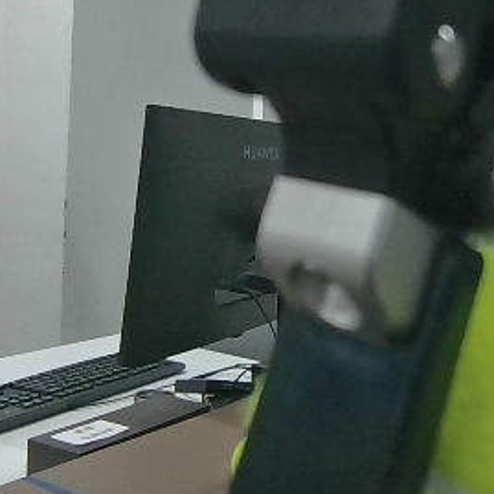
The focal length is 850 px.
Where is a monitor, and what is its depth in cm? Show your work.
Position in the image: (199, 292)
Endpoints: (196, 345), (220, 117)
Span in pixels = sqrt((220 - 196)**2 + (345 - 117)**2) = 229 px
True span ~ 31.1 cm
Distance from the camera = focal length * true span / span in pixels = 850 * 31.1 / 229 = 115.4 cm
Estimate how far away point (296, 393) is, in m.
0.103
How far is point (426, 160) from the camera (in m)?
0.096
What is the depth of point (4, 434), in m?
1.160
